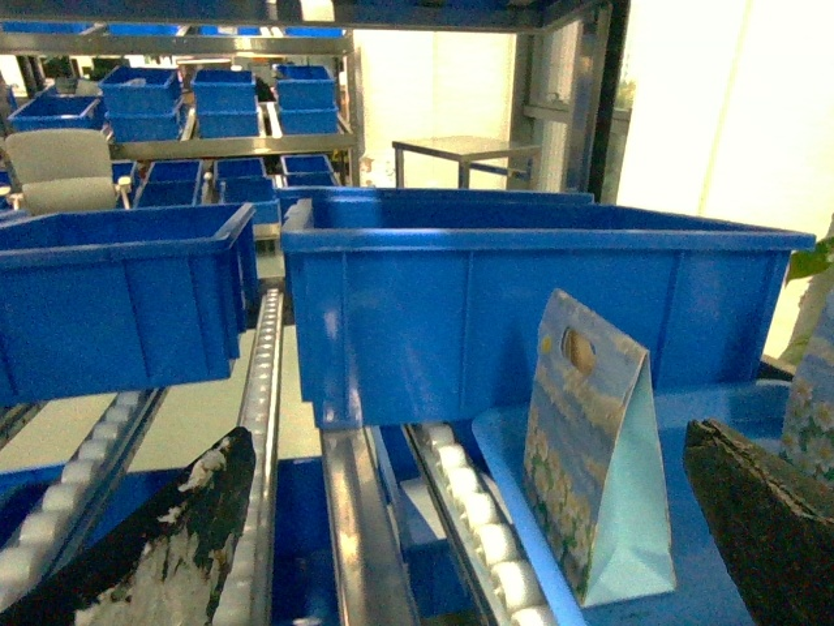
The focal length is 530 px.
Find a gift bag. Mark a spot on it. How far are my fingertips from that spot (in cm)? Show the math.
Where the fingertips would meet: pixel (475, 441), depth ≈ 10.0 cm
Gift bag: pixel (594, 483), depth ≈ 28.2 cm
Forward = object depth − fingertip depth = 28.2 − 10.0 = 18.2 cm
Right of the fingertips ≈ 8.0 cm
Down from the fingertips ≈ 6.4 cm
Total distance = √(forward² + right² + down²) = √(18.2² + 8.0² + 6.4²) = 20.9 cm
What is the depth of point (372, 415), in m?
0.454
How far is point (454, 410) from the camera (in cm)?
46.7
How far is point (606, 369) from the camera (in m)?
0.279
